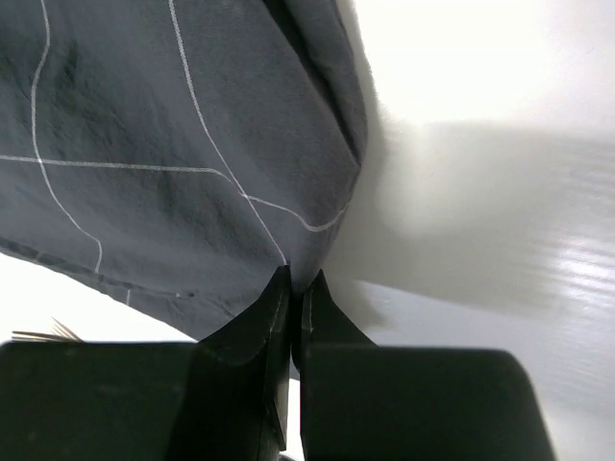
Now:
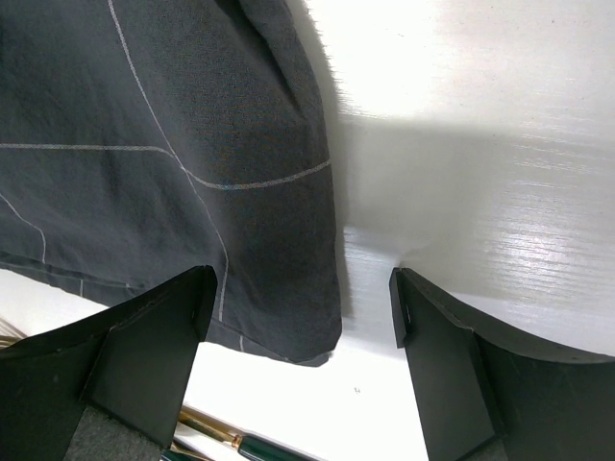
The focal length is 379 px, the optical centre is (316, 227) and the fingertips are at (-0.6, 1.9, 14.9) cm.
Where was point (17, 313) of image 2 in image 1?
[70, 316]
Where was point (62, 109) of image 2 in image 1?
[125, 130]
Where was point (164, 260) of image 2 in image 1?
[217, 277]
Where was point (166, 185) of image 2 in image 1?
[223, 208]
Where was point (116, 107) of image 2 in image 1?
[176, 129]
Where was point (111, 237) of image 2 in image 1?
[165, 253]
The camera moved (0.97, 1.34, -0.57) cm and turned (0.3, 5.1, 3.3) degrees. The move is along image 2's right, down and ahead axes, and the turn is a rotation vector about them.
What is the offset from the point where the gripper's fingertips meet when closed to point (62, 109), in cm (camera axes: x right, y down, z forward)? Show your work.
Same point in image 1: (125, 130)
Lens distortion: small
Corrected for the turn = (125, 130) rotated by (-0.3, -5.1, -3.3) degrees = (75, 140)
Parallax in y = 140 - 109 = 31 px
Pixels from centre = 140 - 227 = -87 px
Depth = (focal length * move down - pixels from centre * move ahead) / parallax = (379 * 1.34 - (-87) * (-0.57)) / 31 = (507.86 - 49.59) / 31 = 458.27 / 31 = 14.8 cm
Right of the camera ~ -10.1 cm
Down from the camera ~ -4.7 cm
Offset = (right, down, depth) - fingertips = (-10.1, -4.7, 14.8) - (-0.6, 1.9, 14.9) = (-9.5, -6.6, -0.1) cm
Between the fingers? no
